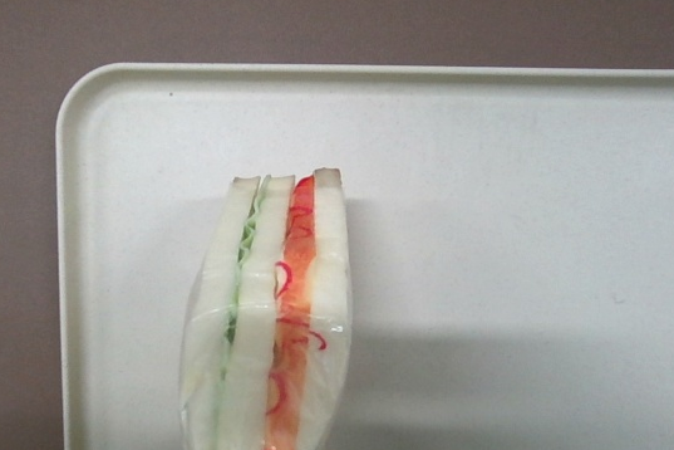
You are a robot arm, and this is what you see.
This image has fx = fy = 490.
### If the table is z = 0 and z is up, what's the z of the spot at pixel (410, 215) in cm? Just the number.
0.0

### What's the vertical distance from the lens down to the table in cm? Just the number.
25.3

